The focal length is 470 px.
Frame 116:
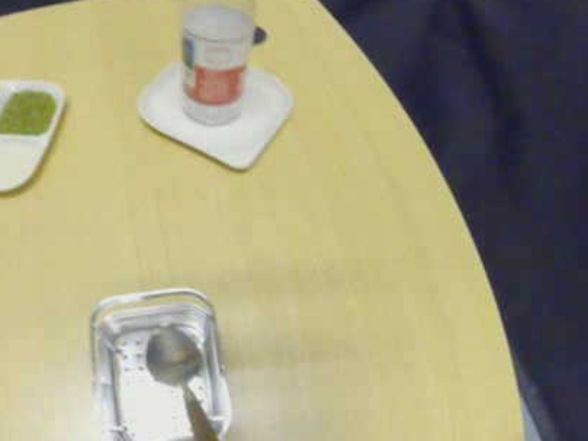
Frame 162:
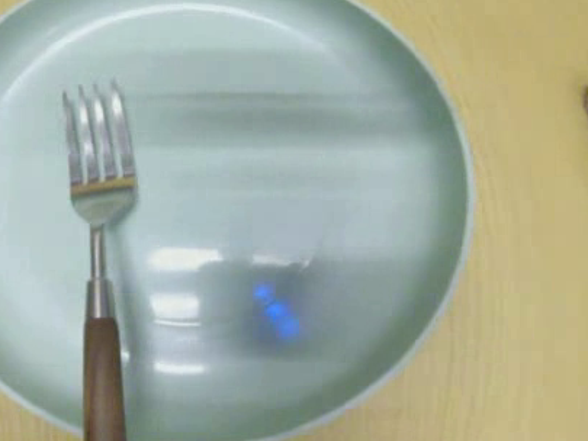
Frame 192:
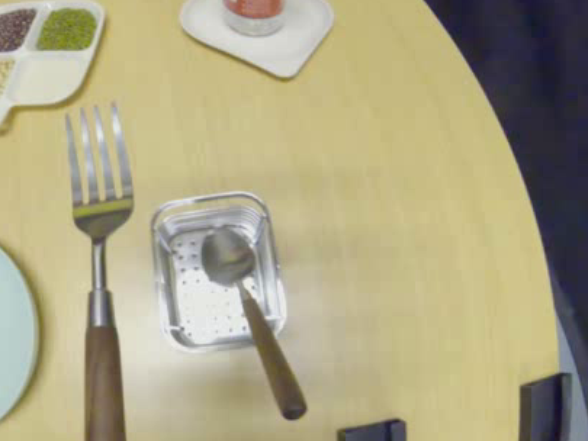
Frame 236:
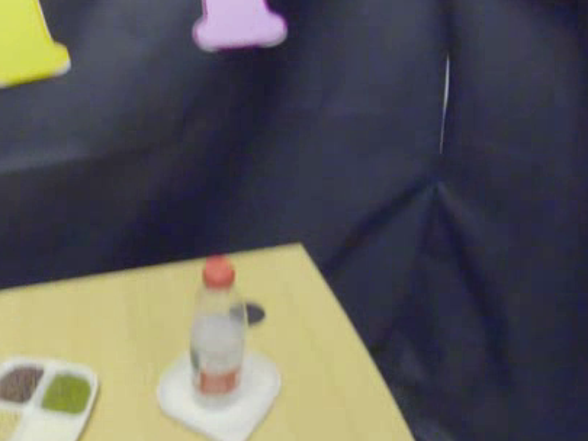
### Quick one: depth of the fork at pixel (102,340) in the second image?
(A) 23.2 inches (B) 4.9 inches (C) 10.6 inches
(B)

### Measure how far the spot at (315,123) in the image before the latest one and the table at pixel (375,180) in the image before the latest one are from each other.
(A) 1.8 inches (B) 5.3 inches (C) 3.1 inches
(C)

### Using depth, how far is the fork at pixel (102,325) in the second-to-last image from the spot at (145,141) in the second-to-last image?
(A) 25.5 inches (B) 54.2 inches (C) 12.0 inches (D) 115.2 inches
(C)

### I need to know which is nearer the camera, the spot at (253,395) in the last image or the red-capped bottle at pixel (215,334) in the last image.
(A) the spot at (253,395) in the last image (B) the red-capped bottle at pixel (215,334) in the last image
(B)

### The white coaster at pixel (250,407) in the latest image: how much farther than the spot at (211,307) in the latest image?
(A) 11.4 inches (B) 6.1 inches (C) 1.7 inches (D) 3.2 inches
(D)

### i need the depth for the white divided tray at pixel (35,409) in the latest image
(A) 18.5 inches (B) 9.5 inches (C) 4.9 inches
(A)

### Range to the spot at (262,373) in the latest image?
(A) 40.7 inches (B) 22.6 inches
(B)

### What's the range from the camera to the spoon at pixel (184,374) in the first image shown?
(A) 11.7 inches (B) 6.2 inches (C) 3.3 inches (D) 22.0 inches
(A)

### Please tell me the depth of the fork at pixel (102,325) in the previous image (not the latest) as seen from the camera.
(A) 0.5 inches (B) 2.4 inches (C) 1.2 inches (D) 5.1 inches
(D)

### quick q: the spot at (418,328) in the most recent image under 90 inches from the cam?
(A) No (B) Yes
(B)

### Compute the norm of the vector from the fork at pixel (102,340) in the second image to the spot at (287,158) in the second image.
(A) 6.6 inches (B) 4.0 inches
(B)

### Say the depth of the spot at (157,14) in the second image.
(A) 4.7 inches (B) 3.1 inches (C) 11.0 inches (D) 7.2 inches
(D)

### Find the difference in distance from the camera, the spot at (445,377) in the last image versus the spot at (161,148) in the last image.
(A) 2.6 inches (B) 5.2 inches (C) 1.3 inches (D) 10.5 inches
(D)

